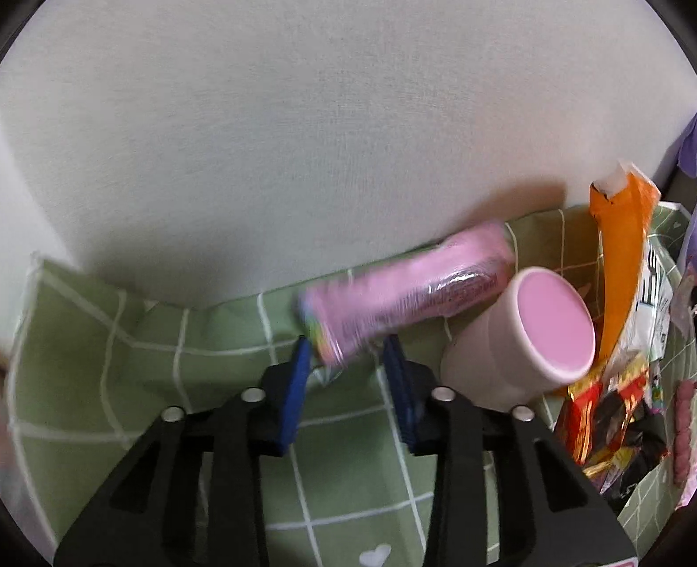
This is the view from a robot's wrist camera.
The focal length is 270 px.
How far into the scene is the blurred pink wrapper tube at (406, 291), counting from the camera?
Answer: Close to 11.3 cm.
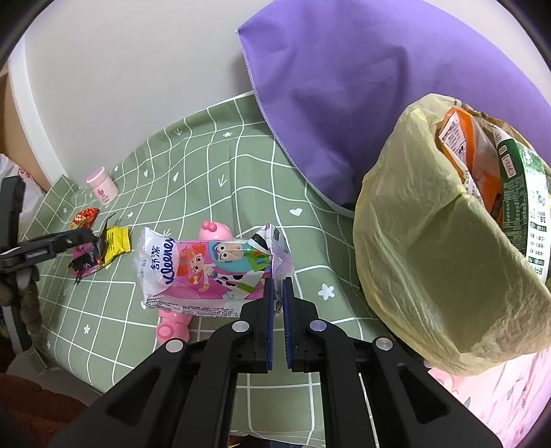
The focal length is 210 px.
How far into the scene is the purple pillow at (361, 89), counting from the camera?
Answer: Close to 20.1 cm.
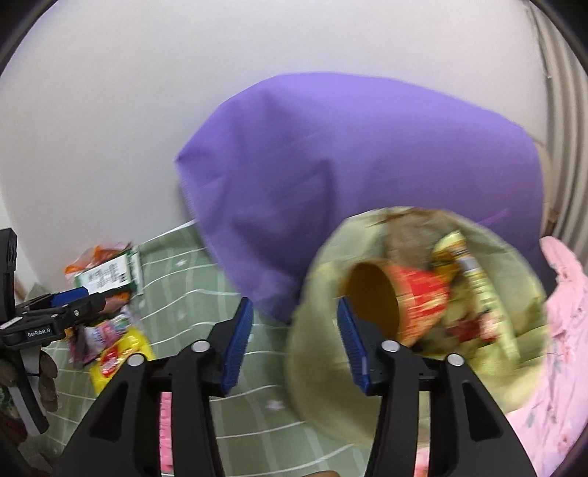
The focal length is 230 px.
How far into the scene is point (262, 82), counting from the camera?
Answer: Close to 26.3 cm.
